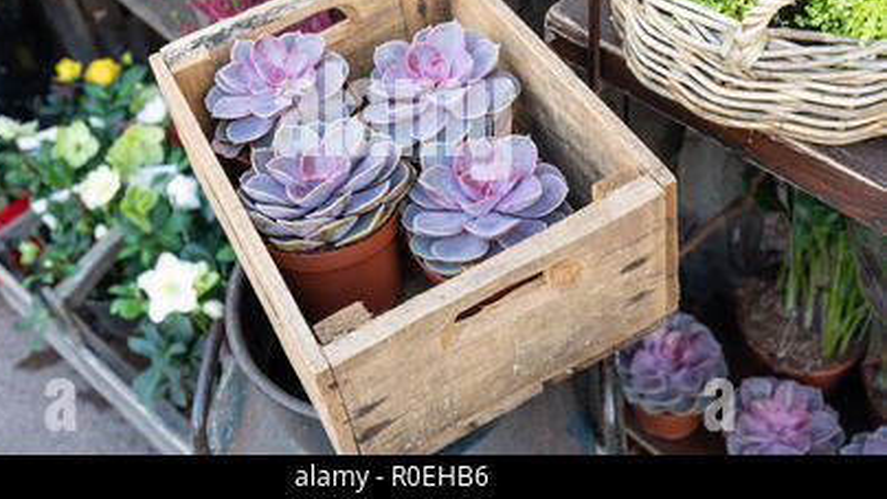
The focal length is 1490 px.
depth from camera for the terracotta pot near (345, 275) Approximately 1.29 m.
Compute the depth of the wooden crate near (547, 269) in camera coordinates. Approximately 1.19 m.
